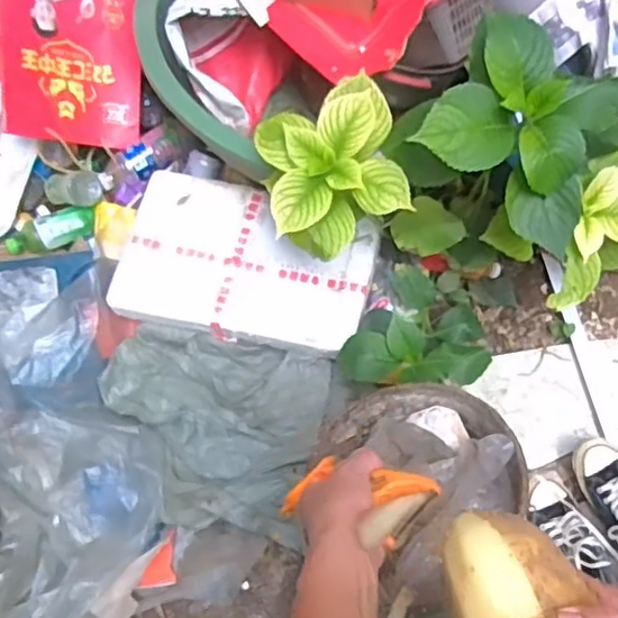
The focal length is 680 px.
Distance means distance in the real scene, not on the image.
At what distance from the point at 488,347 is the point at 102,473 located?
720 mm

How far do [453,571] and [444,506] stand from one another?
0.460 metres

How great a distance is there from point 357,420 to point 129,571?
20.06 inches

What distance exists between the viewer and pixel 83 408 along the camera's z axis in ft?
4.080

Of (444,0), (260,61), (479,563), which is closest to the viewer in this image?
(479,563)

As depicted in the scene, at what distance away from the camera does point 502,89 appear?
2.759ft

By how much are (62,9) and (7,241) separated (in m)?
0.411

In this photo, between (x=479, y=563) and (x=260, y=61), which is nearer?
(x=479, y=563)

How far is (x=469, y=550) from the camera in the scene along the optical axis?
1.266ft

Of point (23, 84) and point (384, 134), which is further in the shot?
point (23, 84)

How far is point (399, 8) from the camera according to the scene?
1169 millimetres

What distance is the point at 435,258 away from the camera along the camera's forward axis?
120.7 cm

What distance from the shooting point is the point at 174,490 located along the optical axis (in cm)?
114.0

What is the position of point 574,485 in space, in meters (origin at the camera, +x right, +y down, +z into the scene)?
(0.442, 0.294, 1.069)

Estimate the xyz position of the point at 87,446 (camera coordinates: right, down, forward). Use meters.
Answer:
(-0.389, 0.249, 1.232)

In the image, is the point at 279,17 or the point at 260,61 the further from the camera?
the point at 260,61

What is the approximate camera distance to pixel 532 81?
0.856 m

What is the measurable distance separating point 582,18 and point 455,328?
1.918 feet

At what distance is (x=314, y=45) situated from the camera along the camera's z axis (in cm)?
116.6

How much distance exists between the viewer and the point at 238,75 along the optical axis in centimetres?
132.3

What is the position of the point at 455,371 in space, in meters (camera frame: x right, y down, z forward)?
(0.233, 0.100, 1.059)

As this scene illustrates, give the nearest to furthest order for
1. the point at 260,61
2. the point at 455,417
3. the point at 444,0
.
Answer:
the point at 455,417 < the point at 444,0 < the point at 260,61

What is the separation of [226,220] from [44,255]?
356mm
